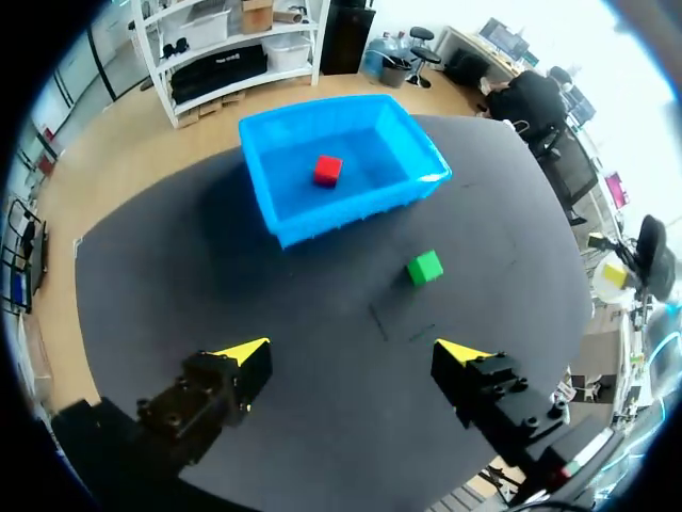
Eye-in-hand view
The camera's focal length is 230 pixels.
In this image, the depth of point <394, 127> is roughly 11.5 in.
From point <311, 91> to point <506, 326> it is 70.1 in.
From the lens, point <506, 326> is about 11.4 in away.
Point <413, 86> is at a depth of 61.9 in.
The estimated depth of point <198, 121> from the camera is 41.9 in.
